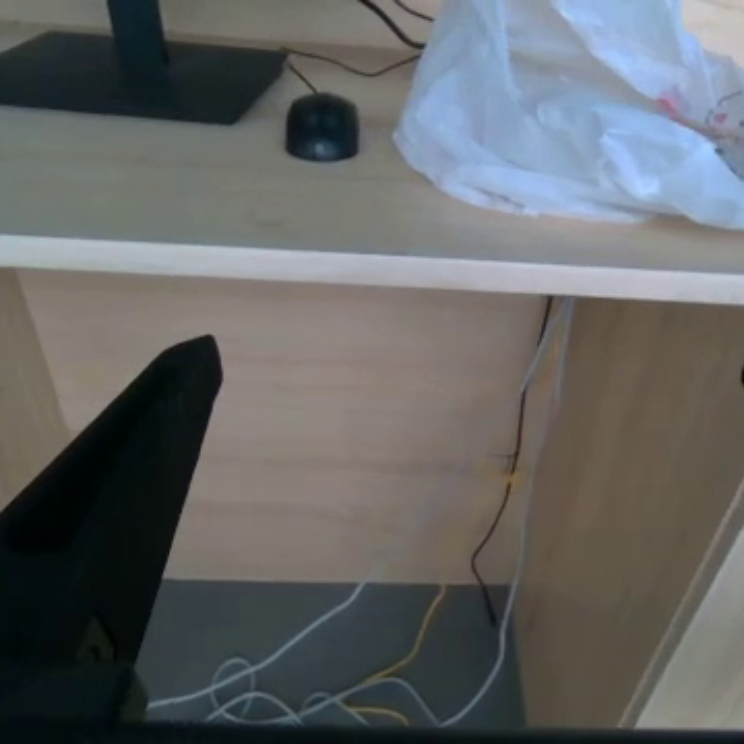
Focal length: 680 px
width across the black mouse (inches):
1.9
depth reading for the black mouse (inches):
17.9
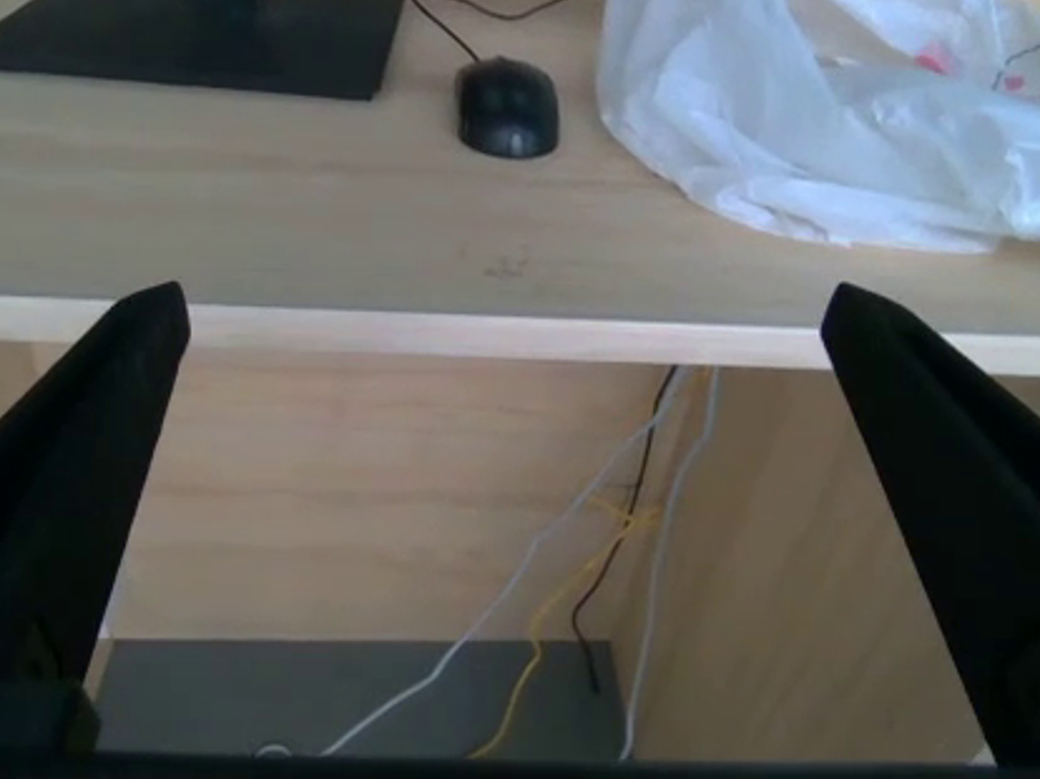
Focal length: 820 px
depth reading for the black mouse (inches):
15.9
